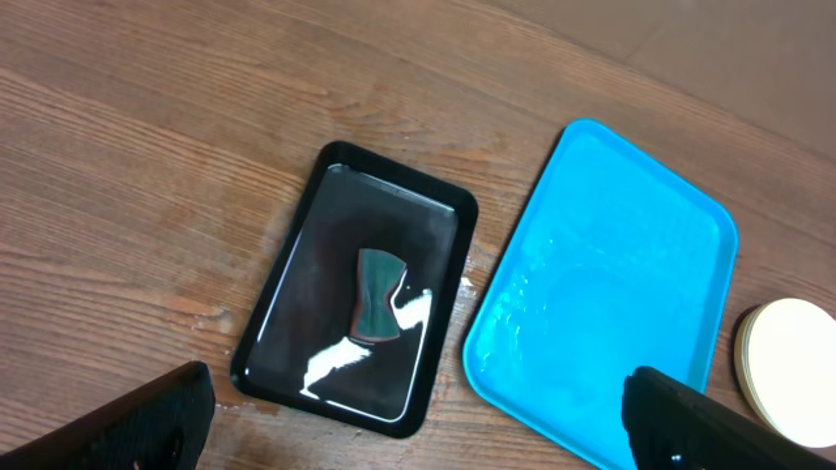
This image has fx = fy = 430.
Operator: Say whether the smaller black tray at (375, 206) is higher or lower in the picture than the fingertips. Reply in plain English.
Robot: In the picture, the smaller black tray at (375, 206) appears higher than the fingertips.
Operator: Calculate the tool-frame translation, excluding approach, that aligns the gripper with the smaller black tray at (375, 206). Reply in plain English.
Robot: The alignment correction needed for the smaller black tray at (375, 206) in the end effector's frame is 5.0 centimetres left and 11.2 centimetres down.
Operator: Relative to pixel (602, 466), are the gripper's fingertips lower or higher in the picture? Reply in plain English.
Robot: The gripper's fingertips are higher in the picture.
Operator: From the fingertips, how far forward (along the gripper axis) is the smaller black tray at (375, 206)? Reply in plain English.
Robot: In the pointing direction, the distance still to close between the jaws and the smaller black tray at (375, 206) is 38.0 centimetres.
